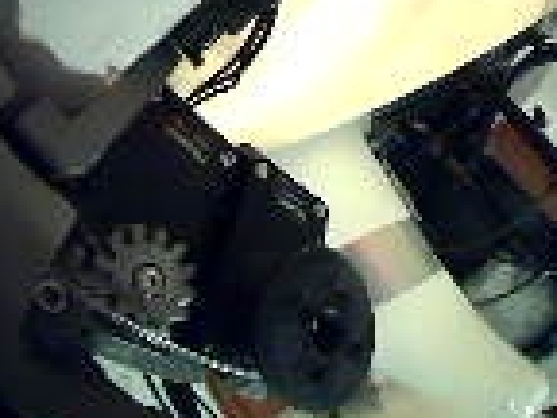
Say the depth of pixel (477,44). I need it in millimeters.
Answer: 175
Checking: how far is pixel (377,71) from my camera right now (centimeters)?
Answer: 16.0
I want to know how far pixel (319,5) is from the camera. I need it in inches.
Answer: 3.9
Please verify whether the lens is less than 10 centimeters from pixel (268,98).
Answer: no
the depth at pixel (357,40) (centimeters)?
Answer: 12.7
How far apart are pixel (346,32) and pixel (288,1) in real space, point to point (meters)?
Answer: 0.039
